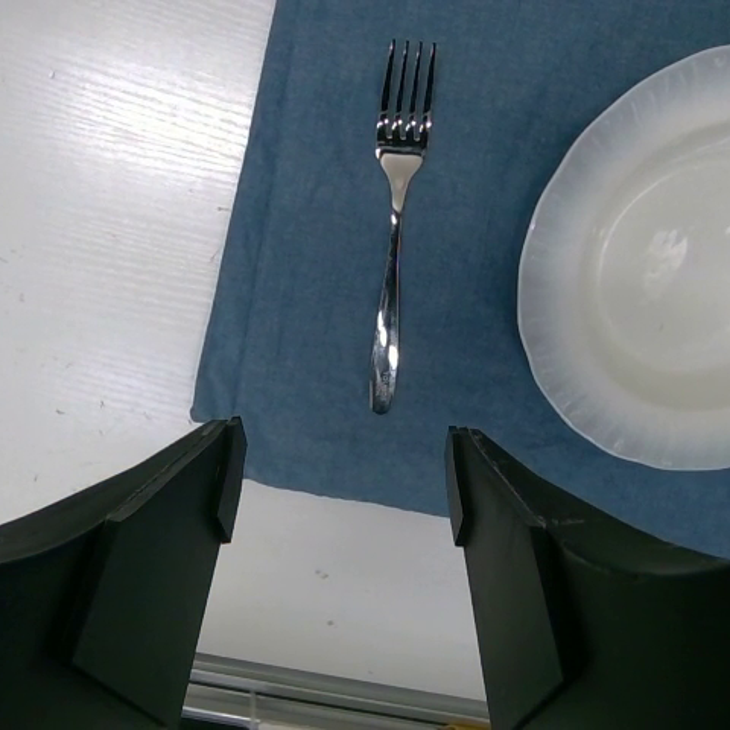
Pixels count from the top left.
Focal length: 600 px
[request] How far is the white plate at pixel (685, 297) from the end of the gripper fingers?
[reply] 0.255 meters
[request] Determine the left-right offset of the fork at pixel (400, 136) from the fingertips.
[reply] right 0.022 meters
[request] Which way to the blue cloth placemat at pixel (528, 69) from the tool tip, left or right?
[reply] right
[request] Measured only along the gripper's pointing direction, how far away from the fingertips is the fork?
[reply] 0.197 meters
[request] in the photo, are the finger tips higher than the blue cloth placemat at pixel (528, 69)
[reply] no
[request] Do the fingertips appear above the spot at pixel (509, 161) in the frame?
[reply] no
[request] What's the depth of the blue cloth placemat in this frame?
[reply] 0.288 meters
